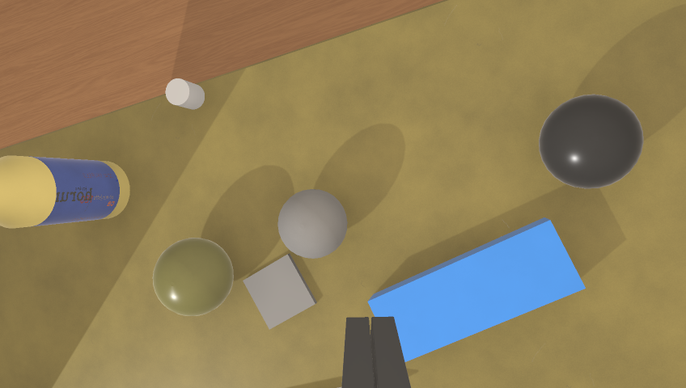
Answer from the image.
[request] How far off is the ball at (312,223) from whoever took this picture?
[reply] 38.5 cm
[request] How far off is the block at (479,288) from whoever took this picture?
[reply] 38.4 cm
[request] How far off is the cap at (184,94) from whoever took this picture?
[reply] 43.9 cm
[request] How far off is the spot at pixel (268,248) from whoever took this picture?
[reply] 45.3 cm
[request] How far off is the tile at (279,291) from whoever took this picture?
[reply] 44.6 cm
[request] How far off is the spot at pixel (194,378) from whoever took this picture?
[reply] 47.4 cm
